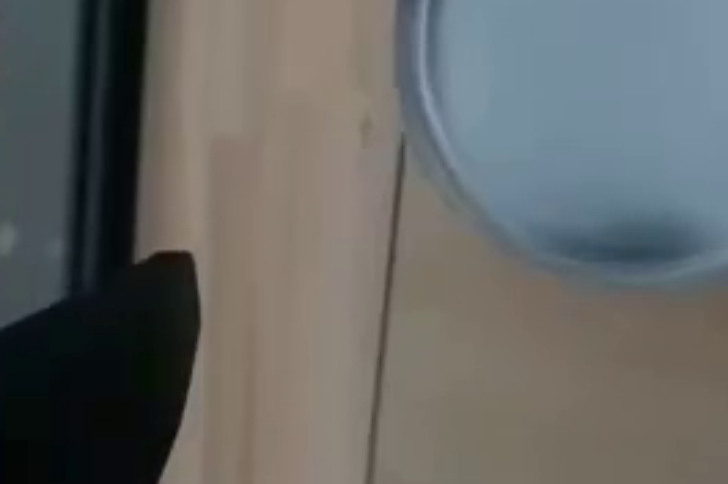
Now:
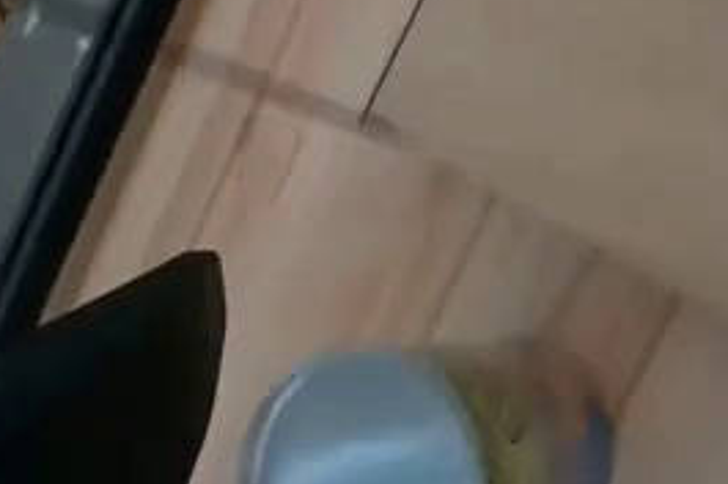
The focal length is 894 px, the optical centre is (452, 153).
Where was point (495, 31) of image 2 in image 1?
[461, 431]
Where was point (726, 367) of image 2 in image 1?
out of view
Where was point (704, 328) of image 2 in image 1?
out of view
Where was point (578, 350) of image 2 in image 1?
out of view
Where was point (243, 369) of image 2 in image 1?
out of view
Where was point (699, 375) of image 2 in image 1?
out of view
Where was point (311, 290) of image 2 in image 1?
out of view
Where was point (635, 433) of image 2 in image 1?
out of view
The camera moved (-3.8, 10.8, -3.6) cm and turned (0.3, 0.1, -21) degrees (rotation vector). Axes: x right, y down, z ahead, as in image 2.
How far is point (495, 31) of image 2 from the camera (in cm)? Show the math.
In image 1: (461, 431)
Lens distortion: small
With the camera's turn undone = (461, 431) rotated by (-0.3, -0.1, 21) degrees = (358, 421)
Parallax in y = 421 - 31 = 390 px
Pixels from centre = 421 - 153 = 268 px
Depth = (focal length × move down - pixels from centre × move ahead) / parallax = (894 × 10.8 - 268 × (-3.6)) / 390 = (9655.2 - (-964.8)) / 390 = 10620 / 390 = 27.2 cm
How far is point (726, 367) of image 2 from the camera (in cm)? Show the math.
In image 1: out of view, so can't triangulate
Estimated depth ≈ 26.4 cm
